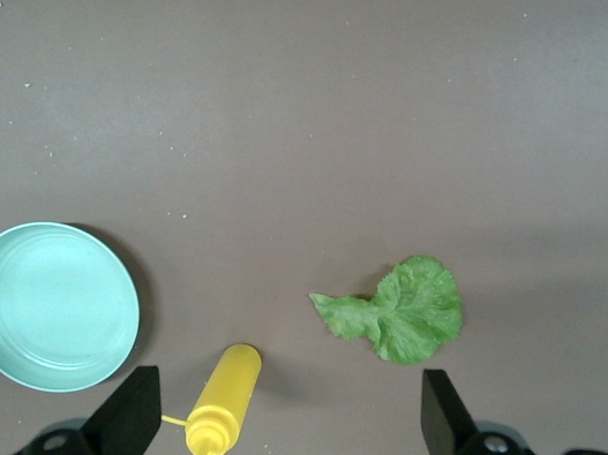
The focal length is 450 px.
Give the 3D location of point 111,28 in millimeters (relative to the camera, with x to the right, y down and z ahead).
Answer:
(-209, -217, 486)

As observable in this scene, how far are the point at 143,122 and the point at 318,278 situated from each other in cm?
26.2

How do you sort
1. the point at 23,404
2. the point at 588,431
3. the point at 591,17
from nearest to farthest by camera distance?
the point at 591,17 → the point at 588,431 → the point at 23,404

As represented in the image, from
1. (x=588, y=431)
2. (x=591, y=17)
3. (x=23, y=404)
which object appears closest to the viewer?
(x=591, y=17)

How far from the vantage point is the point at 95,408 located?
558mm

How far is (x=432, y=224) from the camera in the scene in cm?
49.6

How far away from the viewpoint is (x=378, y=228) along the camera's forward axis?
50.0 cm

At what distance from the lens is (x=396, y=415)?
21.02 inches

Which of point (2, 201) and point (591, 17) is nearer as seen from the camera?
point (591, 17)

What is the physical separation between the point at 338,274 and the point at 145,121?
10.84 inches

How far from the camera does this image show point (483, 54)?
0.463 m

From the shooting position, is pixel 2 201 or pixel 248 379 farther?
pixel 2 201

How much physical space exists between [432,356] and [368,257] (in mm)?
141

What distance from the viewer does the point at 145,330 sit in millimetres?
538

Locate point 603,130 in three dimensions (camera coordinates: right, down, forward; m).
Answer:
(0.328, -0.106, 0.467)

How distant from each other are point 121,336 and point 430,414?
47.1 cm

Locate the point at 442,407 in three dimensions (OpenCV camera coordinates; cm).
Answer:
(3.8, 5.0, 12.2)

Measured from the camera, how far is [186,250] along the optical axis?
0.519m

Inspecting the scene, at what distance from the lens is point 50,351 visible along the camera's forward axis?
543 millimetres

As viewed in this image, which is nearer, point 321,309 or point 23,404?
point 321,309

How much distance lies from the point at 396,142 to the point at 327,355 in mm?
259

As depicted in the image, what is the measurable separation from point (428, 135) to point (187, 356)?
0.379 meters

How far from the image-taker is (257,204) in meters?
0.505
